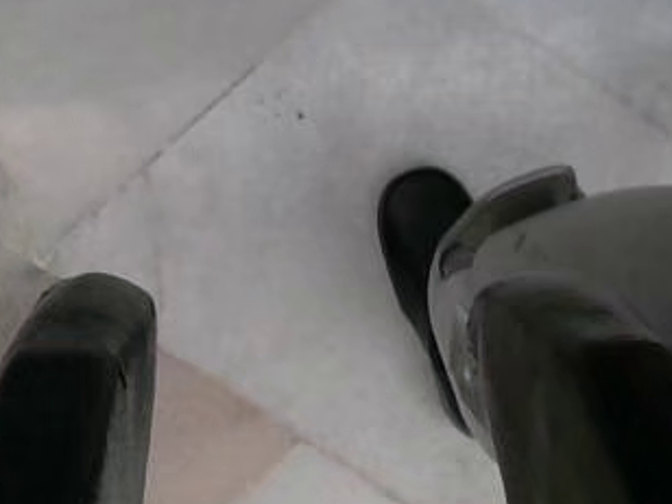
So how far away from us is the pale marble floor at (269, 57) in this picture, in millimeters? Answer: Roughly 604 mm.
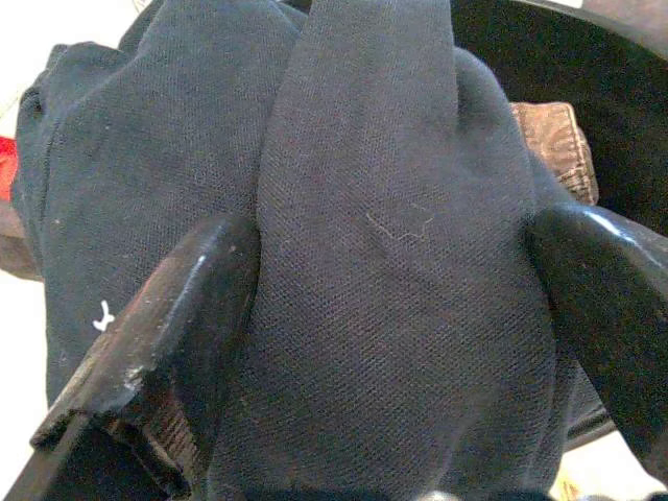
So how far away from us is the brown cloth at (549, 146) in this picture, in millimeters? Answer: Roughly 250 mm.
